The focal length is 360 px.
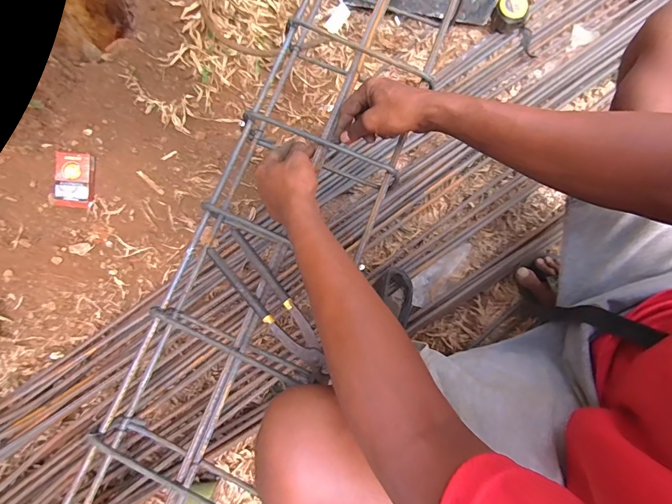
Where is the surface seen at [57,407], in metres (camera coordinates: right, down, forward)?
(-0.499, 0.279, 0.644)

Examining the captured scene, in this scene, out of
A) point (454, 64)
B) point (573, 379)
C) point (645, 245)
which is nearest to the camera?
point (573, 379)

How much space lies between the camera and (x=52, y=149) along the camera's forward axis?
666 mm

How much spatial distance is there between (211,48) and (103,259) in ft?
1.516

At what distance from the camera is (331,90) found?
2.644ft

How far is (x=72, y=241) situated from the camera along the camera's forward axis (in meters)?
0.666

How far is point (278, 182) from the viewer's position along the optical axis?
0.422 metres

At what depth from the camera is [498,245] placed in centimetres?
76.4

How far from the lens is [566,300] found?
505 mm

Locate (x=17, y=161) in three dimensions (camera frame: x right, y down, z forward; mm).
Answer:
(-576, -165, 651)

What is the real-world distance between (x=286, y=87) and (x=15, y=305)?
0.668 m

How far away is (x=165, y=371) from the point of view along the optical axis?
2.165ft

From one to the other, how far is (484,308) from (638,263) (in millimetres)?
303

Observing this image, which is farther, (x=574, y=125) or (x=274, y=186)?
(x=274, y=186)

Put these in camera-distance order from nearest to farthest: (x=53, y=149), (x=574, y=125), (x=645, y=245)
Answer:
(x=574, y=125), (x=645, y=245), (x=53, y=149)

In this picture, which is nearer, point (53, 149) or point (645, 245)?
point (645, 245)

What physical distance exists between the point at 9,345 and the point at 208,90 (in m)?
0.601

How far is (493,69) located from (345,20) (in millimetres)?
373

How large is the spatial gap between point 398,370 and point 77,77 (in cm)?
77.2

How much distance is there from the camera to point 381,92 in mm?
441

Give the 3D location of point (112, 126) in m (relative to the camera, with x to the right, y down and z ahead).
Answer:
(-0.421, -0.237, 0.678)

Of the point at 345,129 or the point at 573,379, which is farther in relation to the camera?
the point at 345,129

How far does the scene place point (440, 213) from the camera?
0.786 meters
